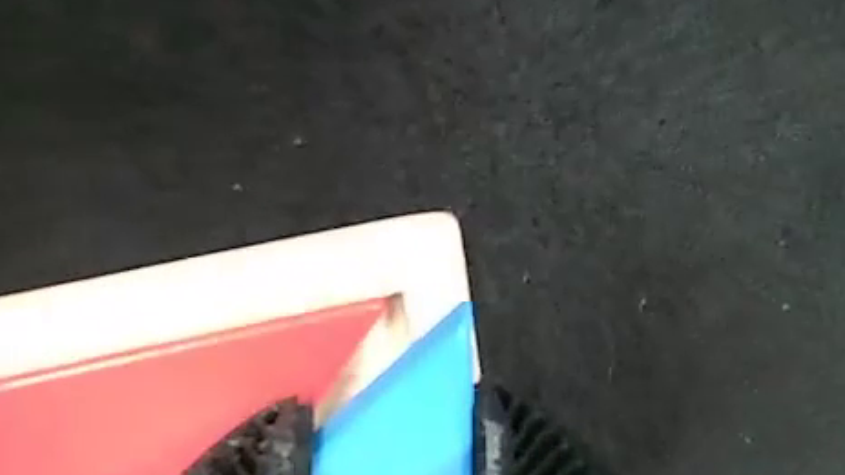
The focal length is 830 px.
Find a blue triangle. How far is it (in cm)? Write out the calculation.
Position in the image: (407, 448)
Opposite edges: (315, 444), (475, 447)
Size in pixels = √((475 − 315)² + (447 − 444)²) = 160 px
True size ≈ 2.5 cm
Distance from the camera = focal length × true size ÷ size in pixels = 830 × 2.5 ÷ 160 = 13.0 cm
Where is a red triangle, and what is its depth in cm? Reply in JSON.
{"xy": [86, 426], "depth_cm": 13.3}
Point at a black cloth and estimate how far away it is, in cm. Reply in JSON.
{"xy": [743, 97], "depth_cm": 14.6}
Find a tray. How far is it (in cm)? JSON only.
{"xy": [141, 295], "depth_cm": 12.8}
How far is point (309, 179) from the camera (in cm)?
13.3
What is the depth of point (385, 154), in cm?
13.5
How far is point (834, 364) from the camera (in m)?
0.169
